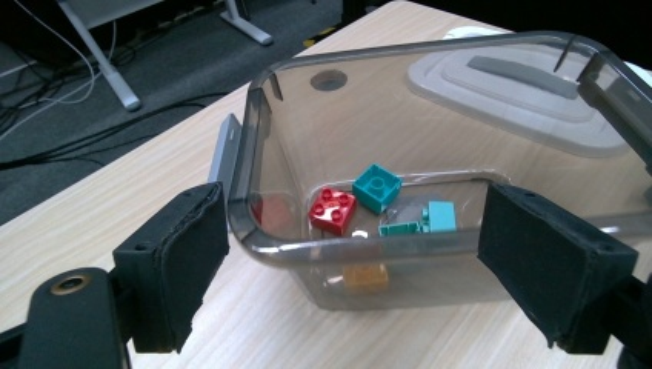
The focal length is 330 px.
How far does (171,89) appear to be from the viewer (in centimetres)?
161.9

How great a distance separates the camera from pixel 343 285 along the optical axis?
203 millimetres

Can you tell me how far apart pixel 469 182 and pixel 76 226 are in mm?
391

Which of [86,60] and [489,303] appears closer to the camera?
[489,303]

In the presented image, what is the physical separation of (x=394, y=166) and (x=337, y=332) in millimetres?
159

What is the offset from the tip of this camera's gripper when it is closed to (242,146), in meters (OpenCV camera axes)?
(-0.058, -0.030, 0.081)

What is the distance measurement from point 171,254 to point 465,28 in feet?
1.768

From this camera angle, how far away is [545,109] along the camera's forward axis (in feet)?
0.862

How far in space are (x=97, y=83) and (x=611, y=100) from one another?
2.090m

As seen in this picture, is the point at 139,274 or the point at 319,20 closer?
the point at 139,274

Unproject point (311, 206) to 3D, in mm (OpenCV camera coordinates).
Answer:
(-14, 21, 316)

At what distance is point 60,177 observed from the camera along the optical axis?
130.6cm

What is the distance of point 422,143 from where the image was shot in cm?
30.3

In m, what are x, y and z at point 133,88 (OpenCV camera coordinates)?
(-0.967, -0.484, 1.663)

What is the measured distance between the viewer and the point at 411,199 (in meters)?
0.310

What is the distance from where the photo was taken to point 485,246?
97 millimetres

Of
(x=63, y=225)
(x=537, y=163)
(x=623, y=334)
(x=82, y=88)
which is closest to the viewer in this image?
(x=623, y=334)

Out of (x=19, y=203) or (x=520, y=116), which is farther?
(x=19, y=203)

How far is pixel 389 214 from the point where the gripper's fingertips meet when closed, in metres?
0.194

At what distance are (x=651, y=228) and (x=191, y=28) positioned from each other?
2326mm

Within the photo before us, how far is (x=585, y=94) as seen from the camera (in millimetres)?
229

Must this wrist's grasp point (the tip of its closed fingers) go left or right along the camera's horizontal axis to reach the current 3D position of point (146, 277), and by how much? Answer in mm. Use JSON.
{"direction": "left", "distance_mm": 44}

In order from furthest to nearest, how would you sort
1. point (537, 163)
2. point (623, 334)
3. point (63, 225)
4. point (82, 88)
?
point (82, 88) → point (63, 225) → point (537, 163) → point (623, 334)

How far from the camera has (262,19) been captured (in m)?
2.016

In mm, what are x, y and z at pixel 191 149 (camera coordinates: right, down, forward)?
(-157, -41, 388)

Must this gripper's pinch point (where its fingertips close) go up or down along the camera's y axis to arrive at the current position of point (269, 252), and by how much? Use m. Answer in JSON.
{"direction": "down", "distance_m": 0.022}

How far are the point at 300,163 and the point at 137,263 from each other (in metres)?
0.239
